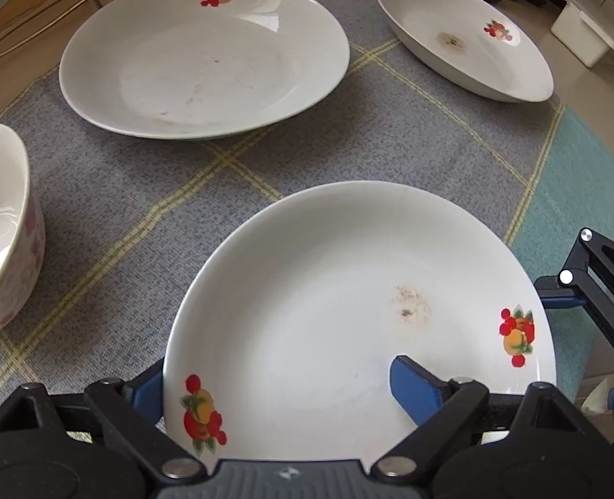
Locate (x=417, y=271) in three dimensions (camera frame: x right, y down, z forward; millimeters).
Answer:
(52, 10, 170)

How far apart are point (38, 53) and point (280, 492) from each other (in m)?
0.33

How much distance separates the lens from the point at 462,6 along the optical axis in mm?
299

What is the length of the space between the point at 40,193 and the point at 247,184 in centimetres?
11.9

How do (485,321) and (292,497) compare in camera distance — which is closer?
(292,497)

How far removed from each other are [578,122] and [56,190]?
1.509 ft

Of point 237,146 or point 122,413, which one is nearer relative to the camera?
point 122,413

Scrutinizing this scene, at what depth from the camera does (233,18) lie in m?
0.23

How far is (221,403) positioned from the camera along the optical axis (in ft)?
0.43

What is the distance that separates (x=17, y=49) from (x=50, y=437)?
322 millimetres

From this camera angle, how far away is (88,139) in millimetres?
182

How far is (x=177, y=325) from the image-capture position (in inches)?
4.82

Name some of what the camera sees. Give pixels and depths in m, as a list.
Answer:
- table (342, 154): 0.208 m
- white plate (318, 297): 0.158 m

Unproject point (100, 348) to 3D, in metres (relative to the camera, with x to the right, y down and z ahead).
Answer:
(-0.093, 0.044, 0.144)

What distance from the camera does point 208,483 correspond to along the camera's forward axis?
53 mm

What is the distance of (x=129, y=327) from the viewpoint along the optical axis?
0.494 feet

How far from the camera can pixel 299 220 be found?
0.499 feet

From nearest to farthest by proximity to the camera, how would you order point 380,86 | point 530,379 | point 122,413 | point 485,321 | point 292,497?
point 292,497
point 122,413
point 530,379
point 485,321
point 380,86
